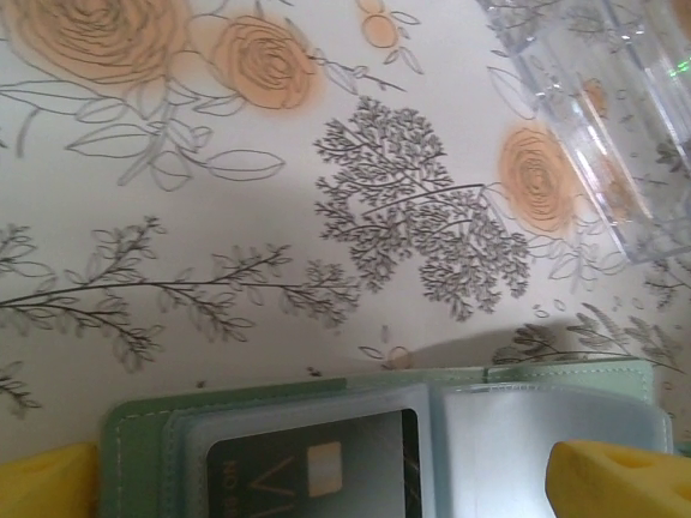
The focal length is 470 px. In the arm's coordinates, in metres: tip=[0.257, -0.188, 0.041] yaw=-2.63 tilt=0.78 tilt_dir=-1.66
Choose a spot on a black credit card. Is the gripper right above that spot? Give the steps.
Black credit card: at (316, 492)
Going straight down, the gripper lands at: (329, 452)
Offset right in the image: about -0.002 m
Offset up in the image: about -0.008 m
Image right, in the arm's axes = (cos(yaw), sin(yaw)) = (cos(-2.63), sin(-2.63)) = (-0.872, -0.490)
Image up, in the arm's axes = (-sin(yaw), cos(yaw)) = (0.490, -0.872)
Move = offset right * image right + offset up * image up = -0.002 * (-0.872, -0.490) + (-0.008) * (0.490, -0.872) = (-0.002, 0.008) m
Target = tip + move = (0.257, -0.188) + (-0.002, 0.008) = (0.255, -0.180) m
Distance to move = sqrt((-0.002)^2 + 0.008^2) = 0.008 m
Lined up (within 0.02 m)? 0.008 < 0.02, so yes
